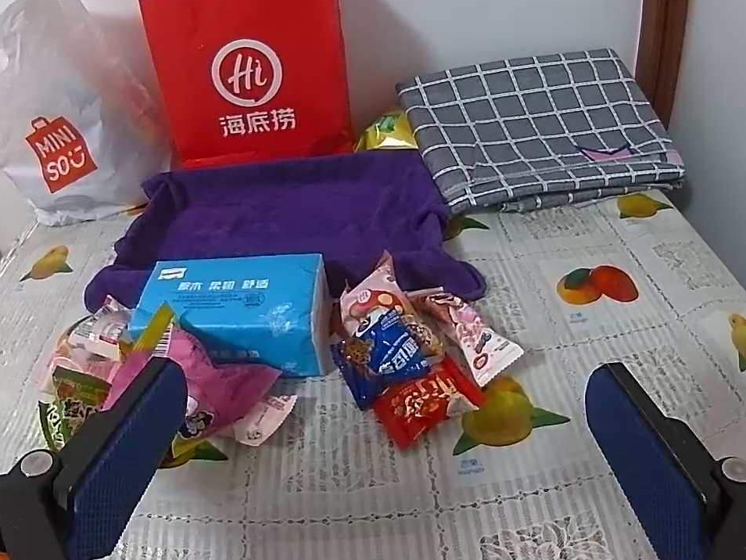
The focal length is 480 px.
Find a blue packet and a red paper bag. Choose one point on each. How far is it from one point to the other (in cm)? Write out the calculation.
Blue packet: at (382, 356), depth ≈ 33.4 cm
Red paper bag: at (248, 52), depth ≈ 50.8 cm
Offset across the image ≈ 32.8 cm
Depth offset = 50.8 − 33.4 = 17.4 cm
Straight-line distance = √(offset across the image² + depth offset²) = √(32.8² + 17.4²) = 37.1 cm
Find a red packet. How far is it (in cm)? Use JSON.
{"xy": [408, 409], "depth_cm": 31.4}
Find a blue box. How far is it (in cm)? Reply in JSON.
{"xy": [260, 310], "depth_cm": 34.5}
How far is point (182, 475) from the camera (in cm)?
28.6
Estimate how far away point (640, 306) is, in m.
0.390
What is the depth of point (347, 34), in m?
0.613
